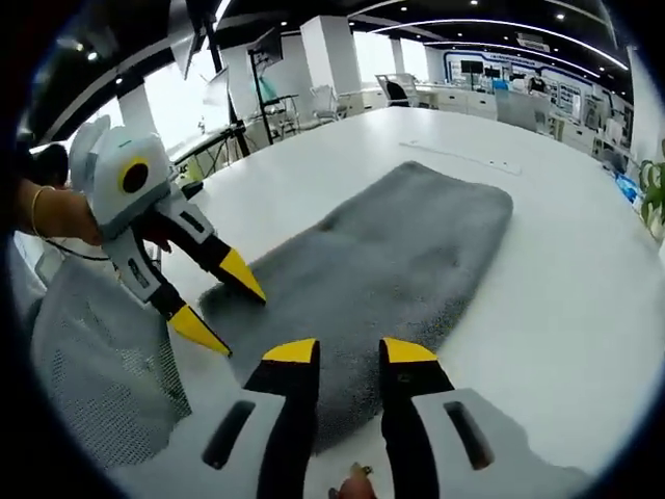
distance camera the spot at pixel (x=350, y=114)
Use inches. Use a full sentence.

The distance from the camera to the spot at pixel (x=350, y=114) is 142.0 inches.

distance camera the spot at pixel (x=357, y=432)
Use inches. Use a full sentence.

The distance from the camera to the spot at pixel (x=357, y=432) is 4.1 inches.

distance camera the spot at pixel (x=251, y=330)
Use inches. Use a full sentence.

The distance from the camera to the spot at pixel (x=251, y=330) is 6.3 inches.

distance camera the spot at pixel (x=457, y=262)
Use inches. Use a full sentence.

The distance from the camera to the spot at pixel (x=457, y=262) is 7.0 inches.

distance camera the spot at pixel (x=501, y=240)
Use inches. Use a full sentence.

The distance from the camera to the spot at pixel (x=501, y=240) is 8.0 inches.

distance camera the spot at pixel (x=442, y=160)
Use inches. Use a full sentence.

The distance from the camera to the spot at pixel (x=442, y=160) is 14.9 inches.

